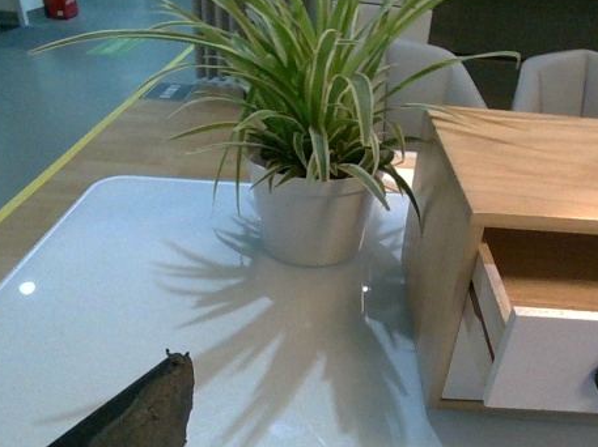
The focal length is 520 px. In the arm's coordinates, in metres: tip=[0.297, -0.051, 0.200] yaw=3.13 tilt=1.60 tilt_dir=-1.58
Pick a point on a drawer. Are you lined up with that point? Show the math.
Drawer: at (594, 352)
Going straight down, the gripper lands: below the picture
Error right in the picture: about 0.146 m
Error up in the picture: about 0.170 m
Picture right, in the arm's axes = (cos(yaw), sin(yaw)) = (cos(3.13), sin(3.13)) = (-1.000, 0.012)
Picture up, in the arm's axes = (-sin(yaw), cos(yaw)) = (-0.012, -1.000)
Move = error right * picture right + error up * picture up = 0.146 * (-1.000, 0.012) + 0.170 * (-0.012, -1.000) = (-0.148, -0.168) m
New position = tip + move = (0.297, -0.051) + (-0.148, -0.168) = (0.149, -0.219) m
Length of the move = sqrt((-0.148)^2 + (-0.168)^2) = 0.224 m
Lined up (within 0.02 m)? 0.224 >= 0.02, so no
